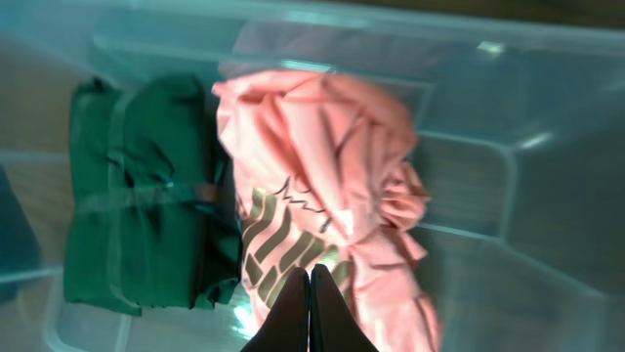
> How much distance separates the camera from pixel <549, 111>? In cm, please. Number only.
23.1
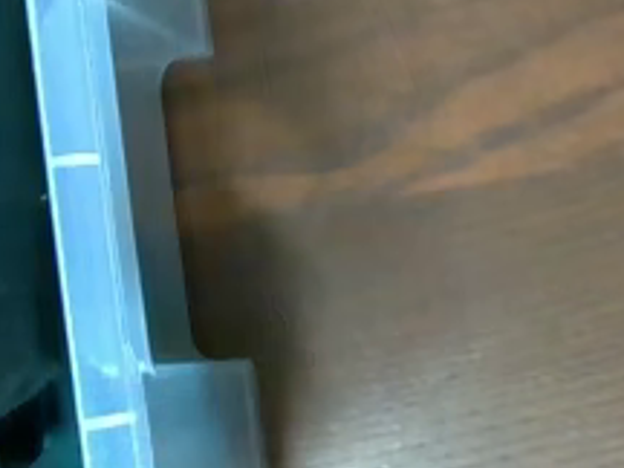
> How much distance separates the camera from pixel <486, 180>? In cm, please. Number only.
31.0
